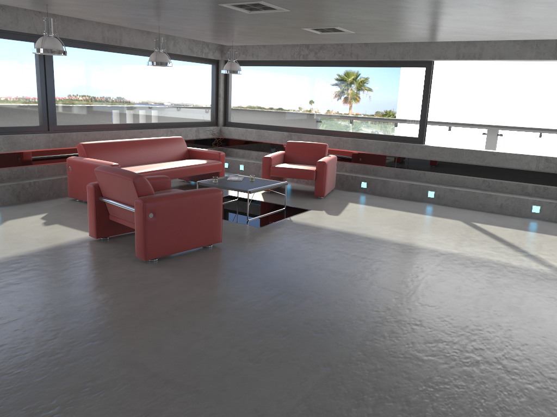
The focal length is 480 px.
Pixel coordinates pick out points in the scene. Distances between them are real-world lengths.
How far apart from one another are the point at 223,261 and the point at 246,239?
2.88 feet

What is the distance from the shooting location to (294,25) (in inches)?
252

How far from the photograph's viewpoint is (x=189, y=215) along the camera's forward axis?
16.7 ft

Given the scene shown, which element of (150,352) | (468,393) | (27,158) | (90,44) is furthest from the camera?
(90,44)

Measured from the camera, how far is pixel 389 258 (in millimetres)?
5381

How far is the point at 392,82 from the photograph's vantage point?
912cm

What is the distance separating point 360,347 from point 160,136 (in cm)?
734

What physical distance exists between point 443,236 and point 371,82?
161 inches

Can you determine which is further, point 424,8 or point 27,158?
point 27,158

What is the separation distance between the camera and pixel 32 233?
18.6 feet

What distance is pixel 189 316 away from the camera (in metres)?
3.77

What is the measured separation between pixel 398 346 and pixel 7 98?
6.69 m

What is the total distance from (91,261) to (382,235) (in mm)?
3548

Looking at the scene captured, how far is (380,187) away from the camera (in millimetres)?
8981

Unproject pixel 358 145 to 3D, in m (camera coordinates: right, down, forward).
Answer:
(1.57, -1.25, 9.49)

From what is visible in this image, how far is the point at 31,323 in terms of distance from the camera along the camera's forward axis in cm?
354

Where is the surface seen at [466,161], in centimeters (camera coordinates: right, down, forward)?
(330, -83, 846)

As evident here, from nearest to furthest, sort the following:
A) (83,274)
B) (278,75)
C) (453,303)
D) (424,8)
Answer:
(453,303) < (83,274) < (424,8) < (278,75)

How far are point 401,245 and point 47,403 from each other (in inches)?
170

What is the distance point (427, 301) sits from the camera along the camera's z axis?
4258mm

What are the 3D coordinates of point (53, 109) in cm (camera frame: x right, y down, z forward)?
(-363, -160, 776)

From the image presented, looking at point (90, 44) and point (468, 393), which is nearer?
point (468, 393)

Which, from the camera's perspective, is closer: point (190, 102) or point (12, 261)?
point (12, 261)
